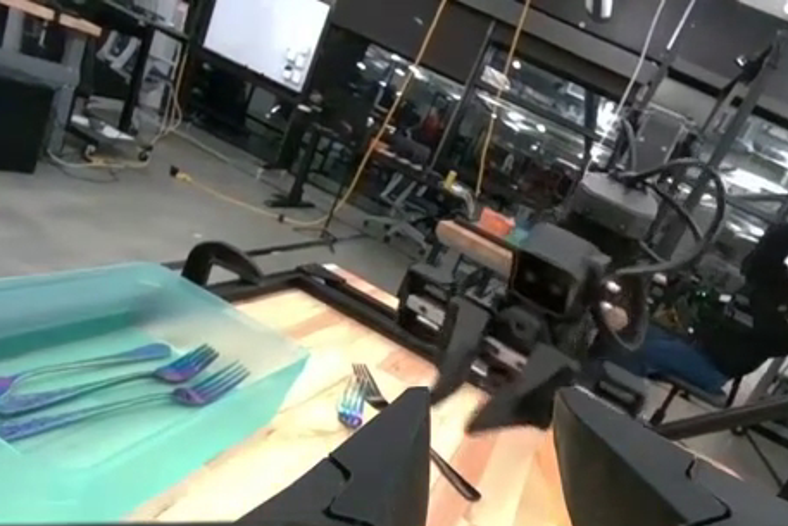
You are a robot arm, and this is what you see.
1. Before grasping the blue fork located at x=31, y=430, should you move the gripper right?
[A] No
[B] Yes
A
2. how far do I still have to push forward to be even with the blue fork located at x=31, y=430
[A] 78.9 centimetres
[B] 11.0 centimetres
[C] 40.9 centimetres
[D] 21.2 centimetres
D
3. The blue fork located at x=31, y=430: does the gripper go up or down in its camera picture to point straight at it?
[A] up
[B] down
B
